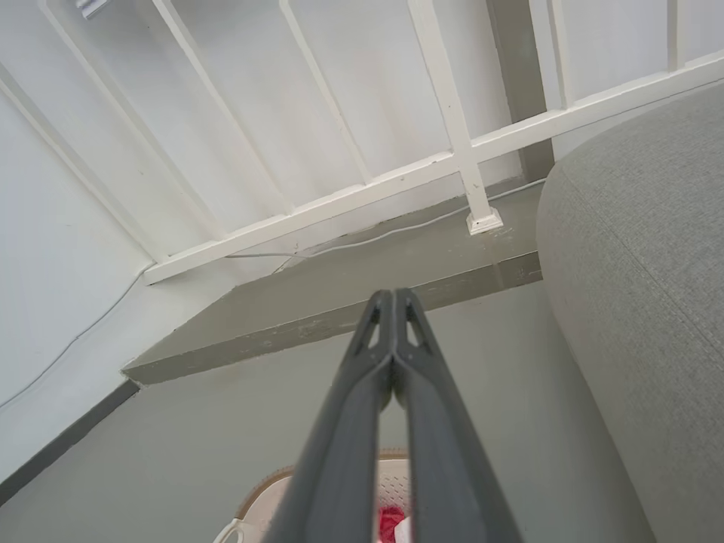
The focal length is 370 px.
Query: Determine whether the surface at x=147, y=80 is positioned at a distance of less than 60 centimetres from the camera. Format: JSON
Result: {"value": false}
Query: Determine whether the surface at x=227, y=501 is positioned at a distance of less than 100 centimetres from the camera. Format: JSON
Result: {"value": true}
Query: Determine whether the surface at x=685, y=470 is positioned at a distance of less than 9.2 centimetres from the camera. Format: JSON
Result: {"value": false}
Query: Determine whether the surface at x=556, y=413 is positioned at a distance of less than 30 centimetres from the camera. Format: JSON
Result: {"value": false}
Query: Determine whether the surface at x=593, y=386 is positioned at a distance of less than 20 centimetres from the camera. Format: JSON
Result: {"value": false}
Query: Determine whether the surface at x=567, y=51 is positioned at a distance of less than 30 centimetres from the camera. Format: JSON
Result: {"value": false}
